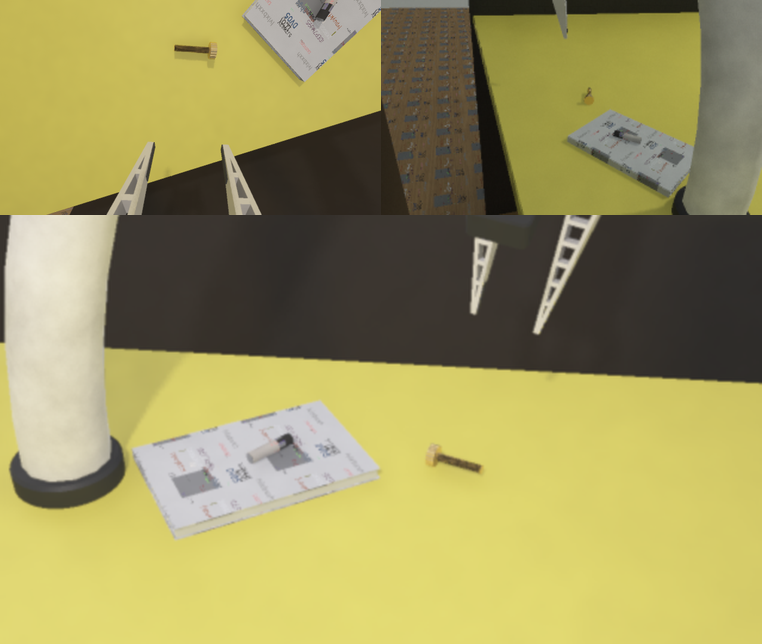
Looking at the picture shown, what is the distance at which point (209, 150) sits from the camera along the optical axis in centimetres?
29.3

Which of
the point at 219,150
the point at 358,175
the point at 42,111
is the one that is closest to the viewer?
the point at 42,111

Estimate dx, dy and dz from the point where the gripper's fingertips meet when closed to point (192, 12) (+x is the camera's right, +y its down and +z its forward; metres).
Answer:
(0.004, -0.133, 0.072)

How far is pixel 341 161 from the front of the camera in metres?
0.60

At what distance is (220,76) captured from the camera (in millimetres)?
244

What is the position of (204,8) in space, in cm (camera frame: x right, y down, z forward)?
(1.6, -11.0, 20.9)

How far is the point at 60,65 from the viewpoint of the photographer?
218mm

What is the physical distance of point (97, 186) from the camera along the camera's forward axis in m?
0.30

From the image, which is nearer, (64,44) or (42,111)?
(64,44)

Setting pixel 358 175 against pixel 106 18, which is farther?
pixel 358 175

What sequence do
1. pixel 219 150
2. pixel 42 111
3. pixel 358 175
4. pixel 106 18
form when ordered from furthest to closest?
pixel 358 175
pixel 219 150
pixel 42 111
pixel 106 18

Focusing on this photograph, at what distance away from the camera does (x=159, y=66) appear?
0.757ft

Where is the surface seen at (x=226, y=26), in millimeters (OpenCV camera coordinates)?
(42, -95, 219)

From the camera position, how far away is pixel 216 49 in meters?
0.21

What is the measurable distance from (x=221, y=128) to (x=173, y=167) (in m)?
0.10

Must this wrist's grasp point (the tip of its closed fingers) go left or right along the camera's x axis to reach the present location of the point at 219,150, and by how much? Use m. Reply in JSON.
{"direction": "right", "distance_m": 0.047}

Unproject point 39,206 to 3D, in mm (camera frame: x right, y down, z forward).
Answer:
(-245, 160, 304)

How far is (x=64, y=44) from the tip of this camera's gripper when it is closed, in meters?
0.18

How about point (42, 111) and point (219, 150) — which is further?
point (219, 150)

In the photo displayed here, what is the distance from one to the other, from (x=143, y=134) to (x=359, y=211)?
576mm

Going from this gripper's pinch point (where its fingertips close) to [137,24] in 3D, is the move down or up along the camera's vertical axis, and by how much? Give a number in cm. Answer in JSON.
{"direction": "up", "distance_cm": 12.0}

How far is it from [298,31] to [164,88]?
175 millimetres

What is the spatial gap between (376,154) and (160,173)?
2.275 feet

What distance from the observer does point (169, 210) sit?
2.078ft

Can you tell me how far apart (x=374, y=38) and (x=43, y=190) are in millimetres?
518

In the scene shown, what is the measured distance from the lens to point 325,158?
629mm

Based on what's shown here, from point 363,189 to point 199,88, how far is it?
0.58 meters
